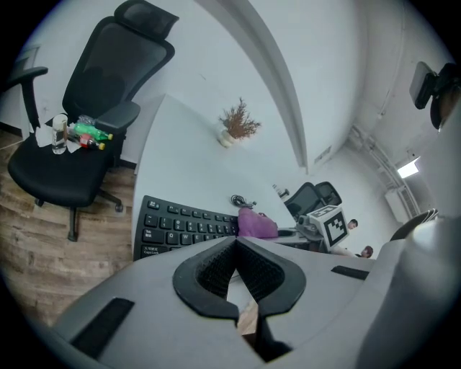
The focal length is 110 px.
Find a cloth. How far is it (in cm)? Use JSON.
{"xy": [253, 225], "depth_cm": 22.5}
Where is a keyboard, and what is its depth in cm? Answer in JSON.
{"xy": [167, 225], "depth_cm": 12.2}
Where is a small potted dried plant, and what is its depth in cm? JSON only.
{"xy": [238, 122], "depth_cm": 56.4}
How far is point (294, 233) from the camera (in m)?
0.209
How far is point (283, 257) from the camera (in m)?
0.060
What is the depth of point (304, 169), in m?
2.554
